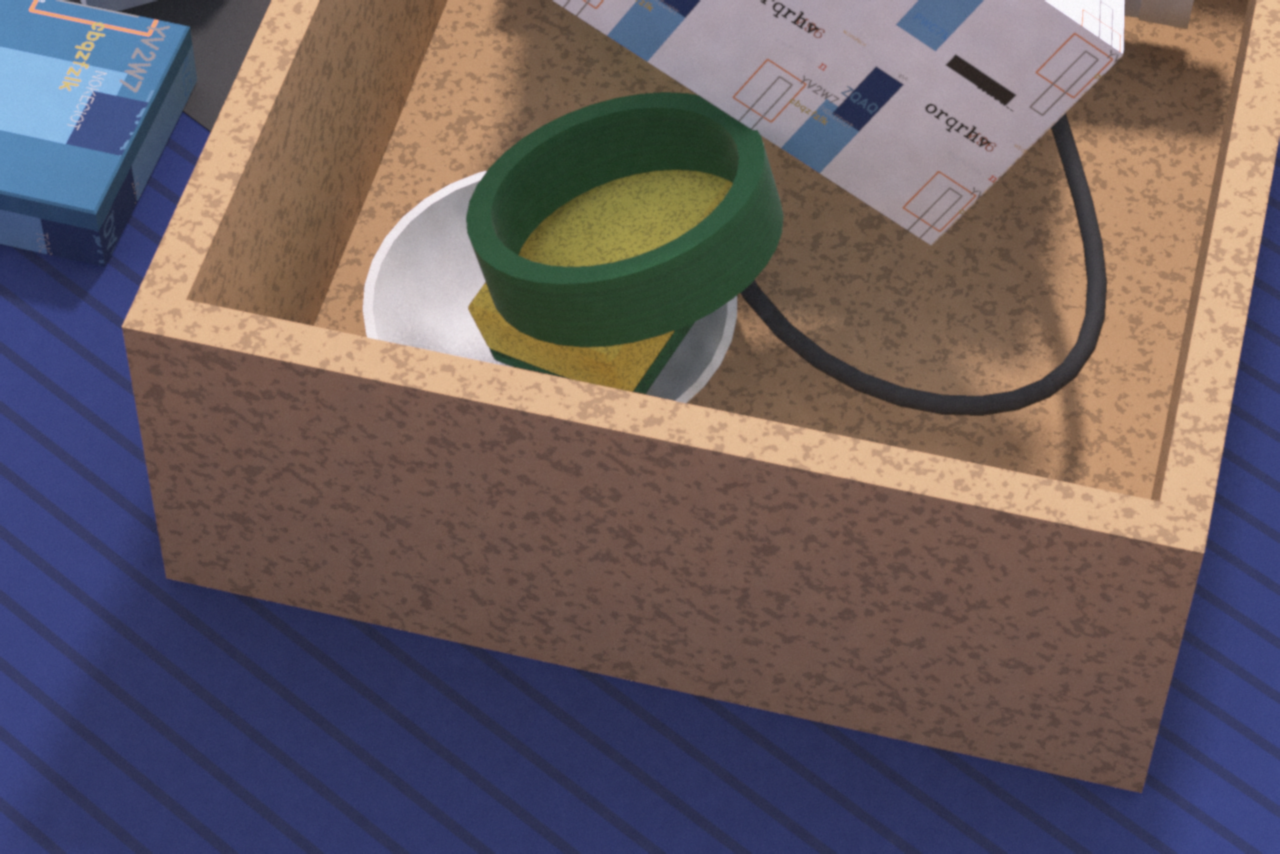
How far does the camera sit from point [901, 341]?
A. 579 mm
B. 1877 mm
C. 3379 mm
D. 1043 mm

D

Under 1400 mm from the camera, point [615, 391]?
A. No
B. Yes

B

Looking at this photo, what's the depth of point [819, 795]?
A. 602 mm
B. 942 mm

B

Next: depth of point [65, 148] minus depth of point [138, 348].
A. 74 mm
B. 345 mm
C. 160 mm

C

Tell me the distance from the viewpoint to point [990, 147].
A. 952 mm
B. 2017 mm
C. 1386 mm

A

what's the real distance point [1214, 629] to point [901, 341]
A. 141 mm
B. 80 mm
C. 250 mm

A

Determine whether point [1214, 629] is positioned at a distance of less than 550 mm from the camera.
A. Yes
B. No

B

